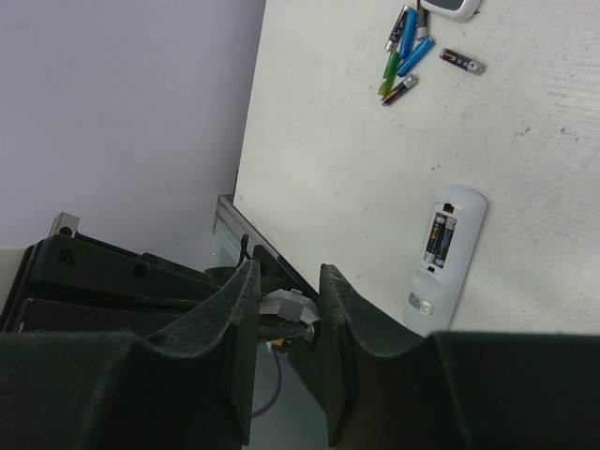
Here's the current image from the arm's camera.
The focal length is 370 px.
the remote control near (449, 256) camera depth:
12.2 in
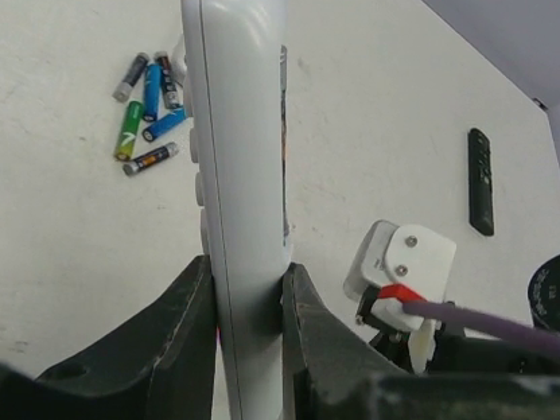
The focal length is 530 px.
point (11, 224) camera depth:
11.2 in
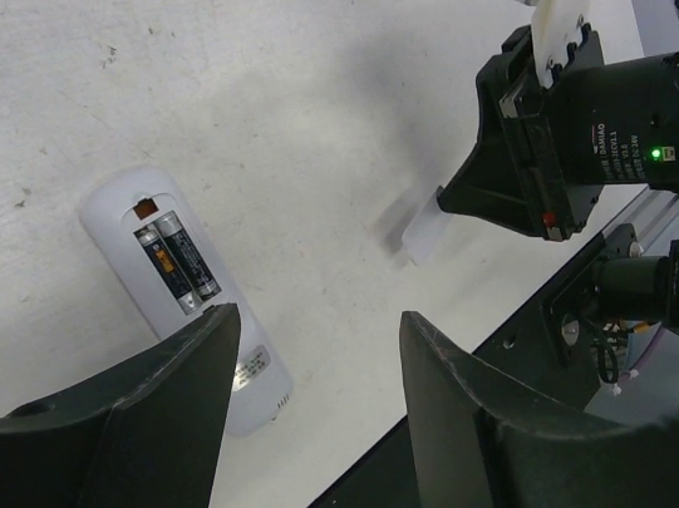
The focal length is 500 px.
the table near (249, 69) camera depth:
11.0 in
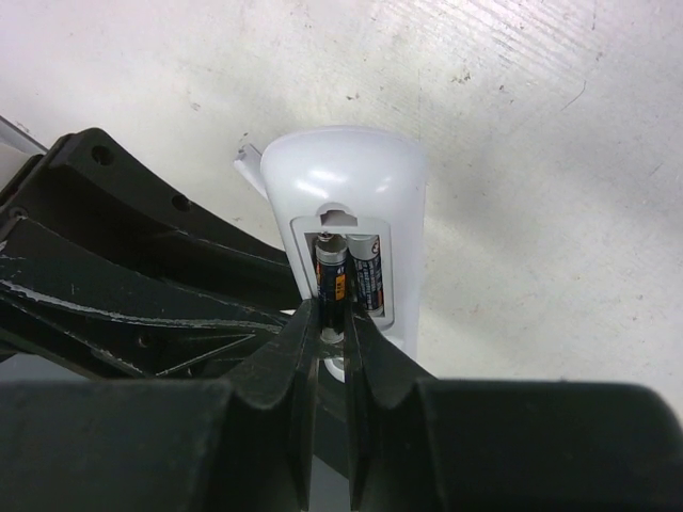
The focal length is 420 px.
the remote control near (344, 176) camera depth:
4.1 in
